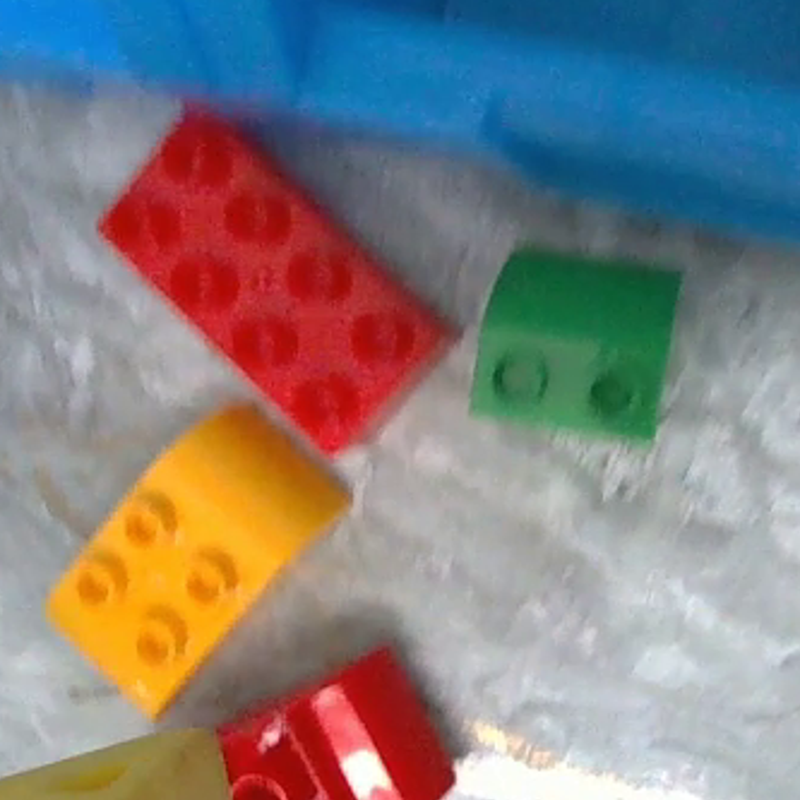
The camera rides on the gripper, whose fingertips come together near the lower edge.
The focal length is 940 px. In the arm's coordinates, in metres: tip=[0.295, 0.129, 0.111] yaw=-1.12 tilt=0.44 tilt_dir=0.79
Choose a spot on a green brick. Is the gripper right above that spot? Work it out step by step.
Green brick: at (577, 344)
Spot straight below the gripper: (624, 581)
Offset right in the image ≈ -0.005 m
Offset up in the image ≈ 0.046 m
Image right, in the arm's axes = (cos(yaw), sin(yaw)) = (cos(-1.12), sin(-1.12)) = (0.436, -0.900)
Image up, in the arm's axes = (-sin(yaw), cos(yaw)) = (0.900, 0.436)
Move = offset right × image right + offset up × image up = -0.005 × (0.436, -0.900) + 0.046 × (0.900, 0.436) = (0.039, 0.025) m
Target = tip + move = (0.295, 0.129) + (0.039, 0.025) = (0.334, 0.154) m
Distance to move = √(0.039² + 0.025²) = 0.046 m
Lined up (within 0.02 m)? 0.046 ≥ 0.02, so no
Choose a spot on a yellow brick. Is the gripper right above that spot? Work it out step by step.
Yellow brick: at (193, 556)
Spot straight below the gripper: (624, 581)
Offset right in the image ≈ -0.081 m
Offset up in the image ≈ 0.008 m
Image right, in the arm's axes = (cos(yaw), sin(yaw)) = (cos(-1.12), sin(-1.12)) = (0.436, -0.900)
Image up, in the arm's axes = (-sin(yaw), cos(yaw)) = (0.900, 0.436)
Move = offset right × image right + offset up × image up = -0.081 × (0.436, -0.900) + 0.008 × (0.900, 0.436) = (-0.028, 0.076) m
Target = tip + move = (0.295, 0.129) + (-0.028, 0.076) = (0.267, 0.205) m
Distance to move = √((-0.028)² + 0.076²) = 0.081 m
Lined up (within 0.02 m)? 0.081 ≥ 0.02, so no
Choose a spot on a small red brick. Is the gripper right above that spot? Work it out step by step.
Small red brick: at (325, 765)
Spot straight below the gripper: (624, 581)
Offset right in the image ≈ -0.055 m
Offset up in the image ≈ -0.031 m
Image right, in the arm's axes = (cos(yaw), sin(yaw)) = (cos(-1.12), sin(-1.12)) = (0.436, -0.900)
Image up, in the arm's axes = (-sin(yaw), cos(yaw)) = (0.900, 0.436)
Move = offset right × image right + offset up × image up = -0.055 × (0.436, -0.900) + (-0.031) × (0.900, 0.436) = (-0.052, 0.036) m
Target = tip + move = (0.295, 0.129) + (-0.052, 0.036) = (0.243, 0.165) m
Distance to move = √((-0.052)² + 0.036²) = 0.063 m
Lined up (within 0.02 m)? 0.063 ≥ 0.02, so no
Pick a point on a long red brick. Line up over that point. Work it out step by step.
Long red brick: at (277, 308)
Spot straight below the gripper: (624, 581)
Offset right in the image ≈ -0.062 m
Offset up in the image ≈ 0.054 m
Image right, in the arm's axes = (cos(yaw), sin(yaw)) = (cos(-1.12), sin(-1.12)) = (0.436, -0.900)
Image up, in the arm's axes = (-sin(yaw), cos(yaw)) = (0.900, 0.436)
Move = offset right × image right + offset up × image up = -0.062 × (0.436, -0.900) + 0.054 × (0.900, 0.436) = (0.022, 0.079) m
Target = tip + move = (0.295, 0.129) + (0.022, 0.079) = (0.317, 0.208) m
Distance to move = √(0.022² + 0.079²) = 0.082 m
Lined up before moving (within 0.02 m)? 0.082 ≥ 0.02, so no
